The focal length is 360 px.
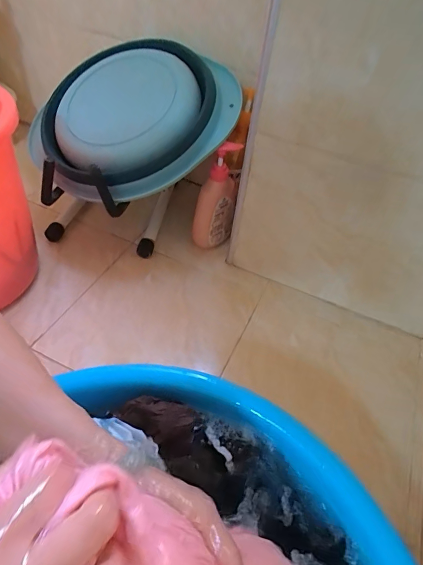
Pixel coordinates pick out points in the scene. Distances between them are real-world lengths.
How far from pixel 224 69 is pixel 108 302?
0.471 metres

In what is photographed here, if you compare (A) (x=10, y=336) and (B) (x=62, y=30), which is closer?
(A) (x=10, y=336)

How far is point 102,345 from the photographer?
599 mm

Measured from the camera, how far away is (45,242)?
76.4 centimetres

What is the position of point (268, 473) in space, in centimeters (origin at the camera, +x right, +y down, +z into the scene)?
(5.6, 18.9, 36.0)

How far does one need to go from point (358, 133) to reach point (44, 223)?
66.4 cm

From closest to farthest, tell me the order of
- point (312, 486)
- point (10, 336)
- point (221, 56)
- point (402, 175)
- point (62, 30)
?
1. point (10, 336)
2. point (312, 486)
3. point (402, 175)
4. point (221, 56)
5. point (62, 30)

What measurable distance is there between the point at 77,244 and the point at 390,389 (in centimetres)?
66.2

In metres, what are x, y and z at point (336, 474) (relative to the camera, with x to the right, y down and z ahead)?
(0.121, 0.185, 0.350)

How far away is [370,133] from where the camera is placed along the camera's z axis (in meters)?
0.491

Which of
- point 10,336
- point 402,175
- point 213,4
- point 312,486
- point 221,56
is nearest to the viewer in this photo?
point 10,336

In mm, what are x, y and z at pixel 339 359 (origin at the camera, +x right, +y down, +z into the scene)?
(222, 133, 628)

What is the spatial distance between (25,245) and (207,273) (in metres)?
0.335

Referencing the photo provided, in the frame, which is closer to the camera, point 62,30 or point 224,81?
point 224,81

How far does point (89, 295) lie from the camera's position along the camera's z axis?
0.670 metres

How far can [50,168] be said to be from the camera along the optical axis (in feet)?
1.960

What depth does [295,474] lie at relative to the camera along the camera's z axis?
14.07 inches

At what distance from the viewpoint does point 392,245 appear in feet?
1.919

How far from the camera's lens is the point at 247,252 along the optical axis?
2.418 ft

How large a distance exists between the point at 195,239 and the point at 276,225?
0.605 ft

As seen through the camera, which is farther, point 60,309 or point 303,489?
point 60,309

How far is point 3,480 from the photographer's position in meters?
0.196

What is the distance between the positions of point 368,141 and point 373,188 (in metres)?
0.071
